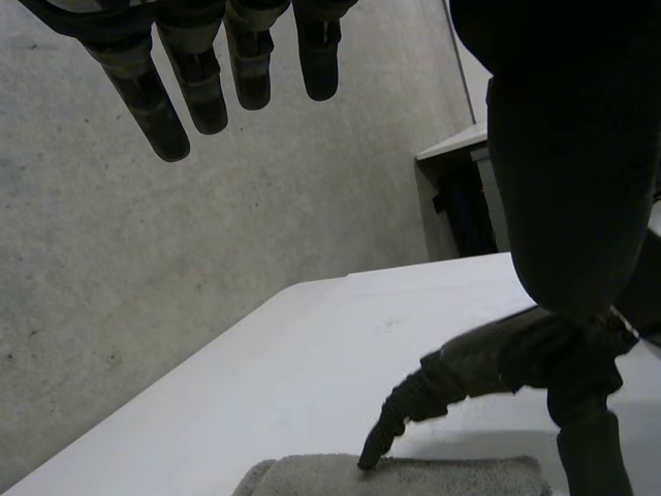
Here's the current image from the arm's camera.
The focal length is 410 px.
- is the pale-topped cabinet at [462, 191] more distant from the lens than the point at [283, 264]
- yes
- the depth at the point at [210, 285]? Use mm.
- The depth is 818 millimetres.
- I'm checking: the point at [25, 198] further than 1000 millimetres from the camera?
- no
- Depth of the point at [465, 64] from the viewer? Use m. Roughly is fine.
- 2.42 metres or so.
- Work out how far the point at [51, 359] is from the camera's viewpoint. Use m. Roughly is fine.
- About 0.58 metres.
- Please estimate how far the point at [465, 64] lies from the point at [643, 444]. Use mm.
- Just about 2552 millimetres.
